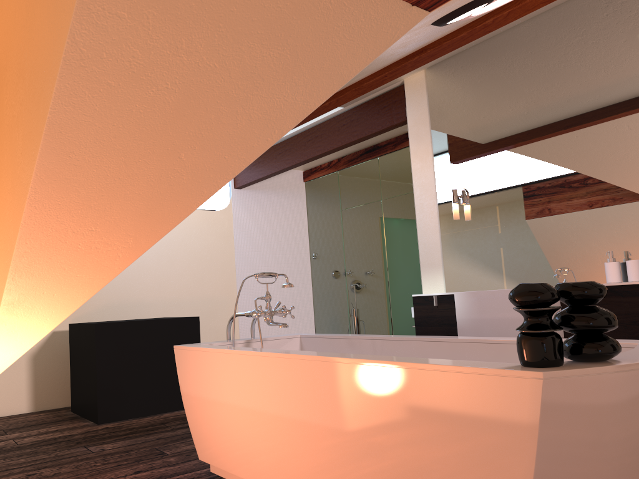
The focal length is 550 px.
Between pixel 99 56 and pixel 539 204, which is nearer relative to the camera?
pixel 99 56

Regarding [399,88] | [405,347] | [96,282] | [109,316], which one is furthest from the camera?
[109,316]

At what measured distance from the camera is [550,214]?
331 centimetres

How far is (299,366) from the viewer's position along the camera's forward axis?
2.01 meters

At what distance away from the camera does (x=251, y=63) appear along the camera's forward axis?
1.34m

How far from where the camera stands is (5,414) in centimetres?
482

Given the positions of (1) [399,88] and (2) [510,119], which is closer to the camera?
(2) [510,119]

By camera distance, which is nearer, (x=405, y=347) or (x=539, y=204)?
(x=405, y=347)

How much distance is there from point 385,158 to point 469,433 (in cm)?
476

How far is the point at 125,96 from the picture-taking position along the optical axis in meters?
1.28

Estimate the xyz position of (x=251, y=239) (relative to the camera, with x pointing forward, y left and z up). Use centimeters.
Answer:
(649, 79, 26)

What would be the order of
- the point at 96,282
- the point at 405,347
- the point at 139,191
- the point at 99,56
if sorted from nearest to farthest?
1. the point at 99,56
2. the point at 139,191
3. the point at 96,282
4. the point at 405,347

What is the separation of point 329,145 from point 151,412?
2766 millimetres

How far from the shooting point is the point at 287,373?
2.07 meters

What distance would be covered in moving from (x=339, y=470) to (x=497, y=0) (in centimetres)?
181

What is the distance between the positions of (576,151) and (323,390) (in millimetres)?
2229

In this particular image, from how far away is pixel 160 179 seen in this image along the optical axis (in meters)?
1.55

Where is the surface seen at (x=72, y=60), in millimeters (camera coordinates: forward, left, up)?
(1164, 521, 424)

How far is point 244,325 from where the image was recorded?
631cm

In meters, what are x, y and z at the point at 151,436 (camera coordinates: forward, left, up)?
(3.74, 1.13, -1.18)

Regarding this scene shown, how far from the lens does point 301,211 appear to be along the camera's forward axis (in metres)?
6.99

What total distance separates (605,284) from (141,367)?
3405 mm

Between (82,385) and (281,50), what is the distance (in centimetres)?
402
